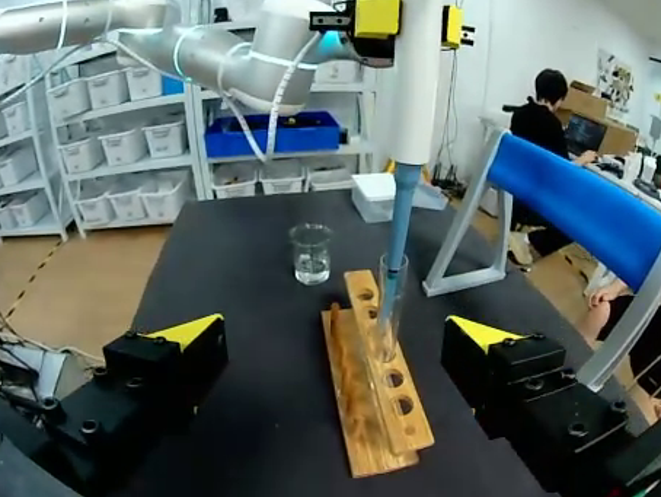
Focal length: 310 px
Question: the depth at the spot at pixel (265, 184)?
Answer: 80.2 inches

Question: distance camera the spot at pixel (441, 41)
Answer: 5.3 inches

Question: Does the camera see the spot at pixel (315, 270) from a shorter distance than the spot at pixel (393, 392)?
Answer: no

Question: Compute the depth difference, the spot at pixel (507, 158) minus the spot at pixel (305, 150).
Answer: -58.5 inches

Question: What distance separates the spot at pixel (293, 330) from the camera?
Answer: 16.8 inches

